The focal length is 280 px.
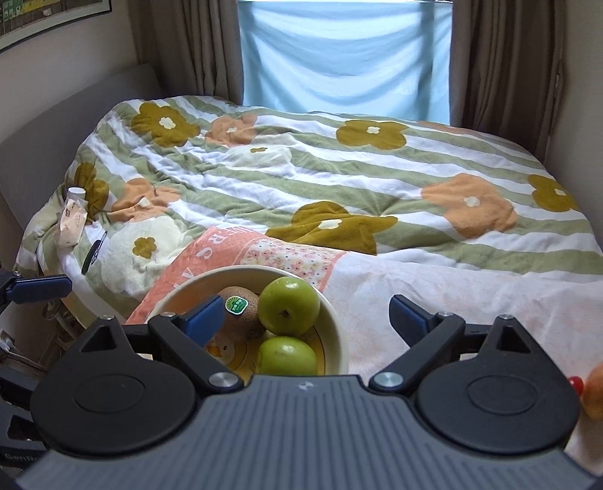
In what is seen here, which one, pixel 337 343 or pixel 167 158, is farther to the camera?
pixel 167 158

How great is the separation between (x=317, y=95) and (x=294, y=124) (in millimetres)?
468

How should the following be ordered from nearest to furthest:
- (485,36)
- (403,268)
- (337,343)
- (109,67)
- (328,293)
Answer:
(337,343), (328,293), (403,268), (485,36), (109,67)

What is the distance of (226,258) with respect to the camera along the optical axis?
0.337 metres

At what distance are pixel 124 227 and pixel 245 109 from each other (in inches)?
32.93

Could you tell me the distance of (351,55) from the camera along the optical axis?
1.191 m

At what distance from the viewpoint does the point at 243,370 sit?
0.231 m

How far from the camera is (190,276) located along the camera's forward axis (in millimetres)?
314

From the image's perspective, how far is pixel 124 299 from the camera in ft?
1.802

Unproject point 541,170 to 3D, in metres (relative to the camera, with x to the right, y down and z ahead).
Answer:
(0.928, -0.244, 0.790)

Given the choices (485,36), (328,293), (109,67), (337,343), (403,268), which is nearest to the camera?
(337,343)

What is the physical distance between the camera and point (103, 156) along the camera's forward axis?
2.714ft

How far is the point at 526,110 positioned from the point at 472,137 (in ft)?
1.418

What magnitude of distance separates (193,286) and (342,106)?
1.348 m

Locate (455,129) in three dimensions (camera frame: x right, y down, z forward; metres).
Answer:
(0.640, -0.438, 1.009)

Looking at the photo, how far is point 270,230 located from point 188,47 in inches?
47.27

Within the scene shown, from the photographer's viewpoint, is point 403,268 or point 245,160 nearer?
point 403,268

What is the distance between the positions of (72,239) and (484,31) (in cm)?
175.8

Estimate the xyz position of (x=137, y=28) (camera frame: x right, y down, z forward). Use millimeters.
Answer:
(-951, -1166, 1059)

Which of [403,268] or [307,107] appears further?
[307,107]

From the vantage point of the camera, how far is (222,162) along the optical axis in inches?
37.12

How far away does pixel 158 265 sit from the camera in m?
0.588

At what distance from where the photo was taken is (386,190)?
2.415 feet
